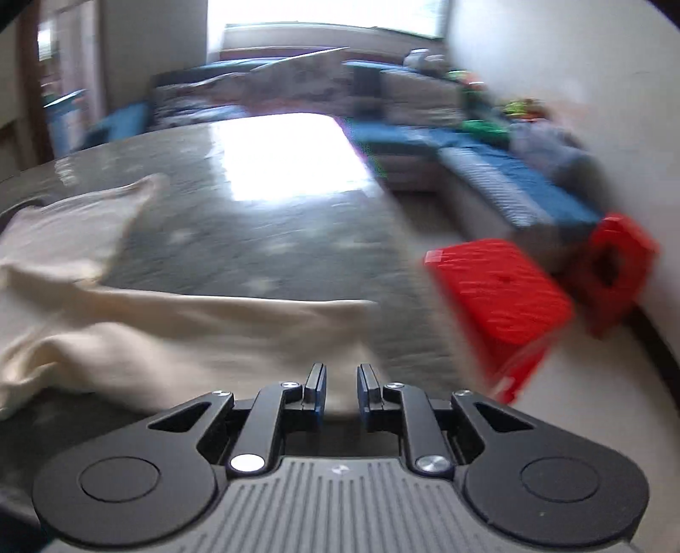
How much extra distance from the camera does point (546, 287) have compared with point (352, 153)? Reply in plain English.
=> Compared with point (352, 153), point (546, 287) is farther from the lens by 13.8 cm.
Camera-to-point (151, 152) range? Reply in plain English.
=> Point (151, 152) appears at a camera distance of 44.2 cm.
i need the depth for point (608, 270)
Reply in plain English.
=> The camera is separated from point (608, 270) by 106.7 cm.
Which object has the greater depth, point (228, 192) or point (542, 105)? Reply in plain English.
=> Checking point (228, 192) against point (542, 105), the farther from the camera turns out to be point (542, 105).
